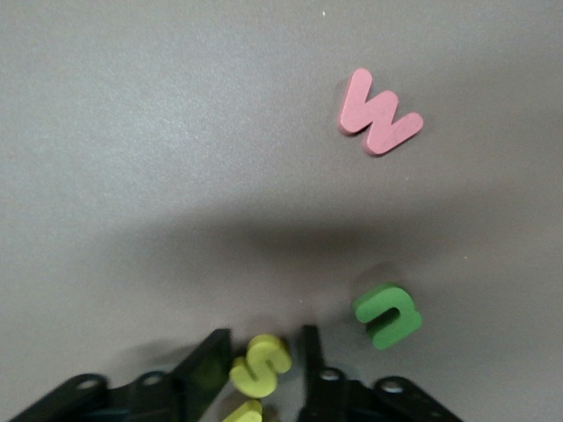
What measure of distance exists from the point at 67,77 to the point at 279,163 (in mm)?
89

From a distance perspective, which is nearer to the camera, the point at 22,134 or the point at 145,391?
the point at 145,391

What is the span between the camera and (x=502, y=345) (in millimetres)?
163

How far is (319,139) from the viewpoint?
148mm

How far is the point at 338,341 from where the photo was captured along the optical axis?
156 millimetres

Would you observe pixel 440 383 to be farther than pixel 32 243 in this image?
Yes

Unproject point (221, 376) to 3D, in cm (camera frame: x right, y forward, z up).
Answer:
(-2.5, 14.9, -7.0)

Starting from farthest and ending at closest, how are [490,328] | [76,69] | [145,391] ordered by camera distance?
[490,328], [76,69], [145,391]

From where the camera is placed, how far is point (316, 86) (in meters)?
0.146

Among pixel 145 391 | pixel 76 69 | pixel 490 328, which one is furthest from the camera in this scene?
pixel 490 328

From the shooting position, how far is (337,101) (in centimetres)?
14.7

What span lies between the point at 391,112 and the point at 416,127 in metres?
0.012

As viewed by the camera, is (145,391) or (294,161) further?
(294,161)

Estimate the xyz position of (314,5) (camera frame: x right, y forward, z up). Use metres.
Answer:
(0.013, 0.143, 0.083)

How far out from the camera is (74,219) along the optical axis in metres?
0.142

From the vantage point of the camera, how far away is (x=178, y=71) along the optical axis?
141 mm

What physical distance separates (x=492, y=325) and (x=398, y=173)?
8.4cm

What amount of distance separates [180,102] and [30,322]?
0.353 ft

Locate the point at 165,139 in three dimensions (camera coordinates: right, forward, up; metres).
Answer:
(-0.046, 0.142, 0.028)

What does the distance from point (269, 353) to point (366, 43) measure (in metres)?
0.135

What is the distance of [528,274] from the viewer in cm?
16.1

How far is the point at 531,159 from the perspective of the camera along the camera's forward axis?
0.512 ft

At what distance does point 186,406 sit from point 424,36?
161 mm
